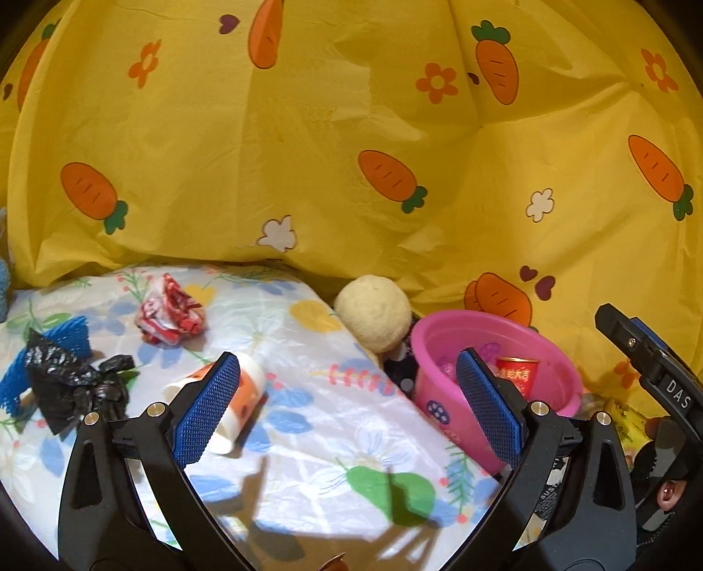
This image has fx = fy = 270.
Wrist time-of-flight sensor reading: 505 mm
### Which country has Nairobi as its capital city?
Kenya

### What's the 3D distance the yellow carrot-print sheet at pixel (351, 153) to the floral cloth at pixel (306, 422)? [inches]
17.3 inches

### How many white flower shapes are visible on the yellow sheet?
There are two white flower shapes visible on the yellow sheet.

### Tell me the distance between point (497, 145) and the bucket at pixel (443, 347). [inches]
16.7 inches

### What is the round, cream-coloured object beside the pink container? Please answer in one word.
Ball

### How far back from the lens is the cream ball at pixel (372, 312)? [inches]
17.3 inches

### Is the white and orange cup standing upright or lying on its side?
The cup is lying on its side.

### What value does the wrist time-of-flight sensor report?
The wrist time-of-flight sensor reports 505 mm.

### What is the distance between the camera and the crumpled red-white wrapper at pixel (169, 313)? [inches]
10.0 inches

